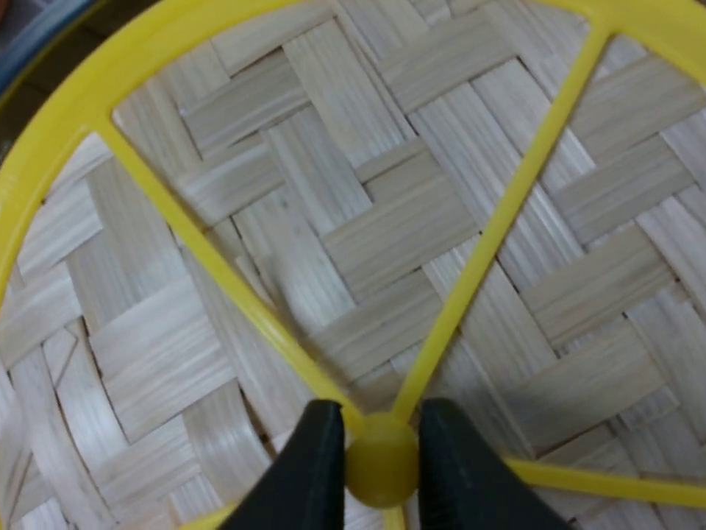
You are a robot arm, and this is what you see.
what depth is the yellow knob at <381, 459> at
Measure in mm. 107 millimetres
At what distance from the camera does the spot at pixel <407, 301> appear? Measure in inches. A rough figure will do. 5 inches
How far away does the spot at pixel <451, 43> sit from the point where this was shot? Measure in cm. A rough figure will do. 14 centimetres
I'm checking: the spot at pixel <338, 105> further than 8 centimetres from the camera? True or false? True
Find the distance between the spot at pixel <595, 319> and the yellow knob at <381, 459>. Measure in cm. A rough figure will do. 5 centimetres
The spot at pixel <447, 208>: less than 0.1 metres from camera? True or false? False
